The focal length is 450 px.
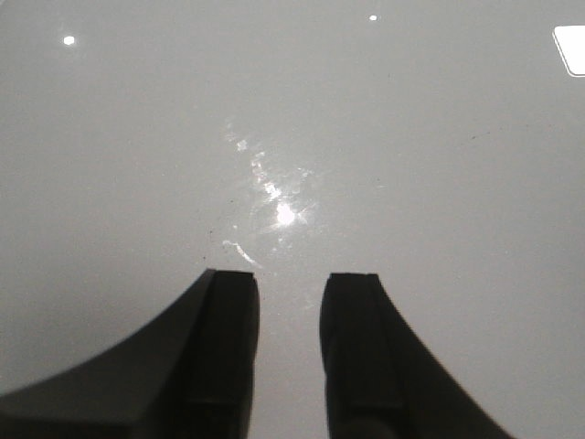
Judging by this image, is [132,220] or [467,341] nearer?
[467,341]

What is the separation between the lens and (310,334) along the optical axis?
28.5 cm

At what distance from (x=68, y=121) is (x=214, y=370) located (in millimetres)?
379

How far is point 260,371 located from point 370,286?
0.630 ft

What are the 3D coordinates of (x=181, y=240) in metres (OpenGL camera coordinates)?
(-0.081, -0.030, -0.326)

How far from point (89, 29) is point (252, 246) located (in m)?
0.308

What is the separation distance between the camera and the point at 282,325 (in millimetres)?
289

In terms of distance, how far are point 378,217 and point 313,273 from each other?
64 millimetres

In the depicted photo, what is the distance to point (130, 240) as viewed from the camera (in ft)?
1.078

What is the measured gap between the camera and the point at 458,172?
1.130 ft

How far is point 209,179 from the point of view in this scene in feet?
1.158

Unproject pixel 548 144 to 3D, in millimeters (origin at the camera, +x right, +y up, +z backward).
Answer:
(200, 43, -354)

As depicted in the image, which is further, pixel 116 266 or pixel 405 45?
pixel 405 45

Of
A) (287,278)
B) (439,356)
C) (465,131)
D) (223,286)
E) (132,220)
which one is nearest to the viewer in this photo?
(223,286)

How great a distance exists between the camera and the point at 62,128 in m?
0.391

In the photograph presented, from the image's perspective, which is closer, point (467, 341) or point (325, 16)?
point (467, 341)

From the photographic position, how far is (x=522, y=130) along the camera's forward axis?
36.2 centimetres

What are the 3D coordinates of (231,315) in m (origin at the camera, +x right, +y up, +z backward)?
(-0.013, -0.024, -0.093)

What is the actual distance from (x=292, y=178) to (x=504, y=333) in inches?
7.01

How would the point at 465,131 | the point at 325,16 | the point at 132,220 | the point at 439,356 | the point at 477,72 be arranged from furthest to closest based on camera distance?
the point at 325,16 > the point at 477,72 > the point at 465,131 > the point at 132,220 > the point at 439,356

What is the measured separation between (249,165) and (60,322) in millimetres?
171

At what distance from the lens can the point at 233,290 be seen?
0.102m

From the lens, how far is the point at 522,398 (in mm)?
261
